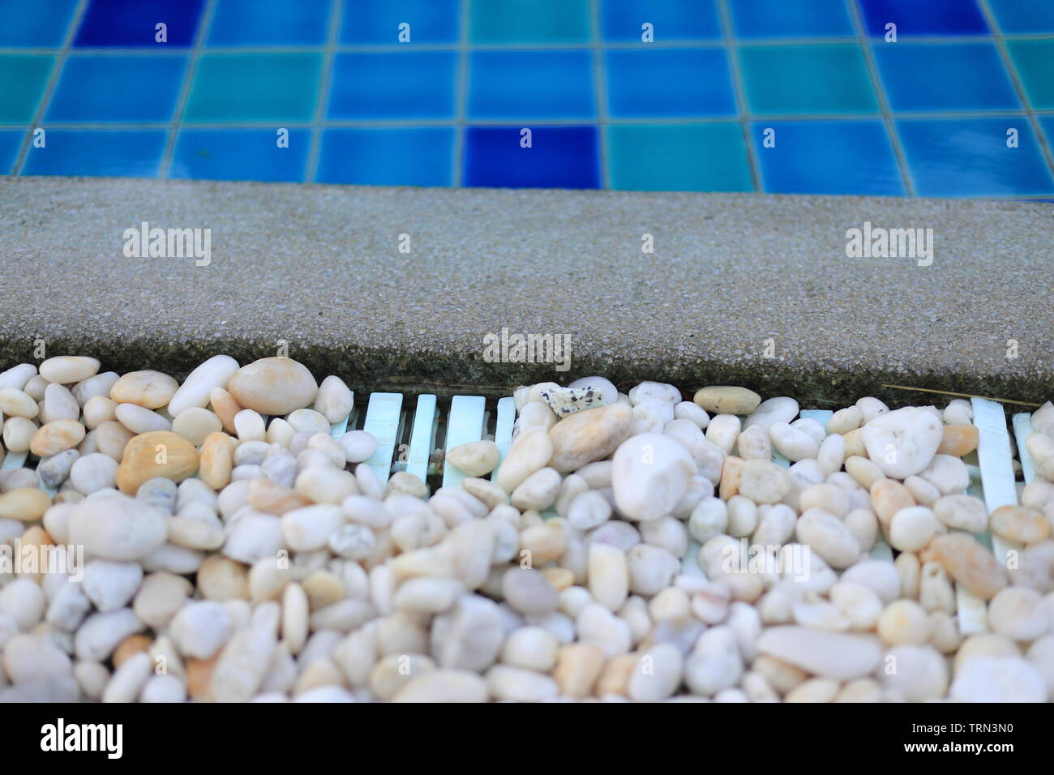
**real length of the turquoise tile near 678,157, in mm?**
101 millimeters

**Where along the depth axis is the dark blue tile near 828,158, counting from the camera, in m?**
0.949 meters

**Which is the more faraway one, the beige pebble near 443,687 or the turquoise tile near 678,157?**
The turquoise tile

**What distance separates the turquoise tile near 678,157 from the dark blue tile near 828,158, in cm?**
10.6 centimeters

